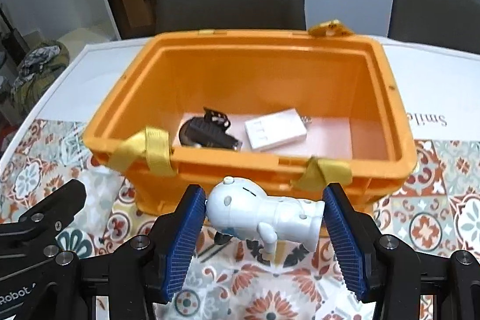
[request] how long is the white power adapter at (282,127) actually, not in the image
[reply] 0.078 m, roughly.
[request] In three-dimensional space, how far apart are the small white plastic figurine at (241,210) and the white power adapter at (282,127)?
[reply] About 0.262 m apart.
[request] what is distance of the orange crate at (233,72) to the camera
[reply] The depth is 0.348 m.
